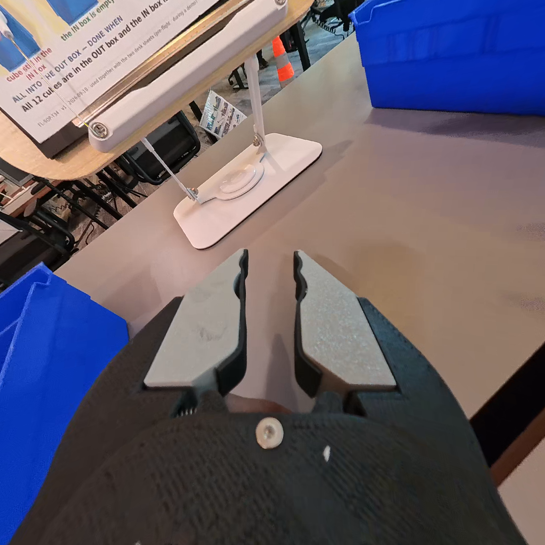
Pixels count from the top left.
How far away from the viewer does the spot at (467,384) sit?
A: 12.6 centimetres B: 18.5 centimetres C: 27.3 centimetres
A
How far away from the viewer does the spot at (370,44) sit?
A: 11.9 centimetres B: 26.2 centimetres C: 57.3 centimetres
B
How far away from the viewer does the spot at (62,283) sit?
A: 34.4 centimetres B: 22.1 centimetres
B
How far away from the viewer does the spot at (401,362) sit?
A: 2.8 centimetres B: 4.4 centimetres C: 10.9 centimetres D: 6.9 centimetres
D
